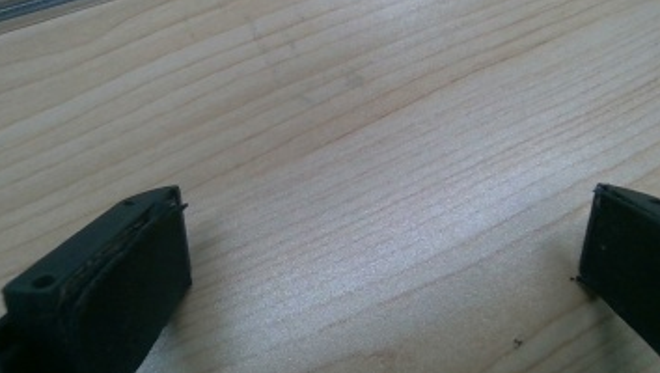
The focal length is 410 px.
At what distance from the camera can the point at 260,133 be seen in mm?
115

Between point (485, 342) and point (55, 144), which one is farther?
point (55, 144)

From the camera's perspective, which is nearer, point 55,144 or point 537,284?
point 537,284

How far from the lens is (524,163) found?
10.8 centimetres

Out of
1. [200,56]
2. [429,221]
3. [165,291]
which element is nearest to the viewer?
[165,291]

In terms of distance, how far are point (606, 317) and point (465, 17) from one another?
9.7 cm

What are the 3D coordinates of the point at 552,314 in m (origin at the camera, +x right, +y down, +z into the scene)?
(0.051, 0.029, 0.092)

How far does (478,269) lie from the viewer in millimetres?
97

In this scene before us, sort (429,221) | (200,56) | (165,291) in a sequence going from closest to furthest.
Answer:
(165,291) < (429,221) < (200,56)

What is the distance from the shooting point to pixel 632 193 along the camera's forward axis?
0.076m

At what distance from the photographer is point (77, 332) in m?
0.057

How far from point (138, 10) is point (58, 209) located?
7.2 centimetres

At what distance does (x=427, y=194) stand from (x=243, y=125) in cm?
5.5

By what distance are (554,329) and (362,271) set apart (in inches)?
1.78

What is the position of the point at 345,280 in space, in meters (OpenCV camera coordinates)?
(0.004, 0.022, 0.097)

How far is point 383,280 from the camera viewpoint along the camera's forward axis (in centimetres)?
9.7

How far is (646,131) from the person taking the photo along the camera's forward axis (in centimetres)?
11.1

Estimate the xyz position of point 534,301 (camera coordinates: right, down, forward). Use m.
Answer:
(0.048, 0.027, 0.093)

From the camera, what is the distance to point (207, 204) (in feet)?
0.351

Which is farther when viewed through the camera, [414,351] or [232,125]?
[232,125]

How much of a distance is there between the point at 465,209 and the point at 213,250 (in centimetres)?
6.4

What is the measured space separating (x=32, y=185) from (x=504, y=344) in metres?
0.126

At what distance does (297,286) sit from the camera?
0.097 metres
